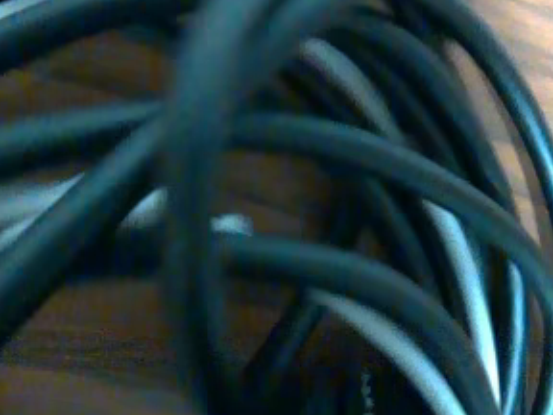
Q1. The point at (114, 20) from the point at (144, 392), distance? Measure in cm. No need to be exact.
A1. 5 centimetres

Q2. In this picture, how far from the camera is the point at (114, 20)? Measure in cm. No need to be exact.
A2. 8 centimetres

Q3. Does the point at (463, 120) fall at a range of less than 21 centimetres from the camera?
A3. yes

